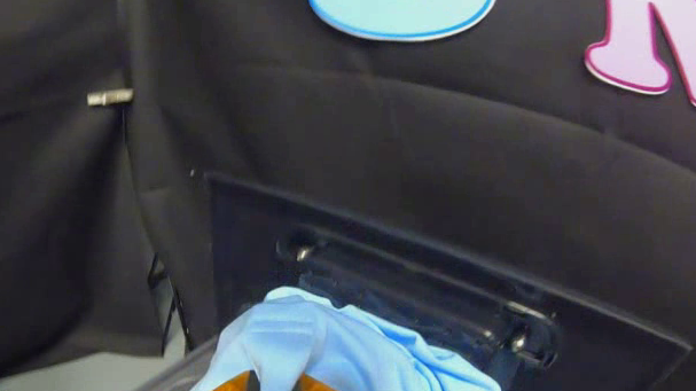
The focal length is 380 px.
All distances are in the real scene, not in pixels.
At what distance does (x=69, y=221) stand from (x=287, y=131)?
2.051 feet

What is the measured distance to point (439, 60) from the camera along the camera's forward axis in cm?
46.7

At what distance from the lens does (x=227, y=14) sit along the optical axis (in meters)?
0.599

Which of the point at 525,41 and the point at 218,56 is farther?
the point at 218,56

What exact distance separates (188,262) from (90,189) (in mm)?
344

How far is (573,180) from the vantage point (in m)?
0.433

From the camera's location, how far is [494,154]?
1.581ft

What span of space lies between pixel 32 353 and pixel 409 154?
116.5 cm

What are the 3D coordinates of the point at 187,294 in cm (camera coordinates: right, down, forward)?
(-44.2, 31.6, 94.5)

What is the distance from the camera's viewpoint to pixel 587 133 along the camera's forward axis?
401mm

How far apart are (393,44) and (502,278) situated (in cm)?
39.7

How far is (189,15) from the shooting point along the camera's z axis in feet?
2.108

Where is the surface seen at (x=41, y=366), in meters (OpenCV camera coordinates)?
(-0.947, 0.620, 0.771)

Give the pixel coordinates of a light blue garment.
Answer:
(376, 360)

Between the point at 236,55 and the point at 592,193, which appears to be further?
the point at 236,55

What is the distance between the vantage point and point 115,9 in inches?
26.17

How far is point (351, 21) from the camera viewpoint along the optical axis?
0.502m

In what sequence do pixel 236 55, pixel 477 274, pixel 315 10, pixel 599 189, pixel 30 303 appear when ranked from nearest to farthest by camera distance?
pixel 477 274 < pixel 599 189 < pixel 315 10 < pixel 236 55 < pixel 30 303
